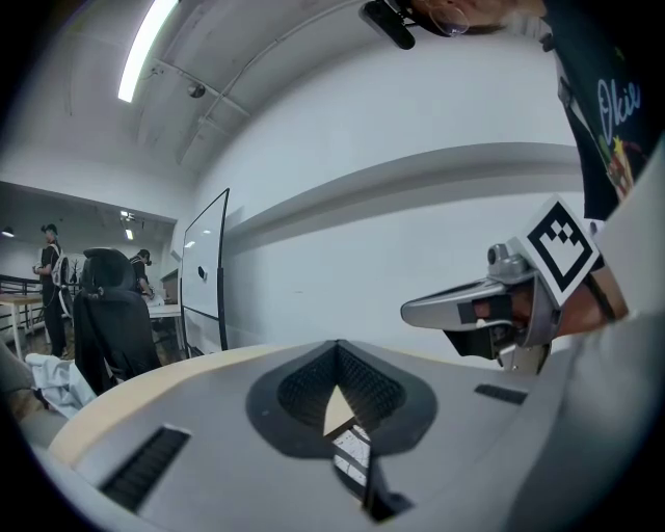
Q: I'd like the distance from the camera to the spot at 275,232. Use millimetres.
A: approx. 1017 millimetres
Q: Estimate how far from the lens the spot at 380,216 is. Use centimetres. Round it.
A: approx. 68 centimetres
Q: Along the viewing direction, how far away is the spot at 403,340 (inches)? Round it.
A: approx. 23 inches
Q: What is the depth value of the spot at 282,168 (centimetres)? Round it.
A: approx. 83 centimetres
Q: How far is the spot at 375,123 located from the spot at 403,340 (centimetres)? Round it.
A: approx. 98 centimetres
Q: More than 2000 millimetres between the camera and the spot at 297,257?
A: nope
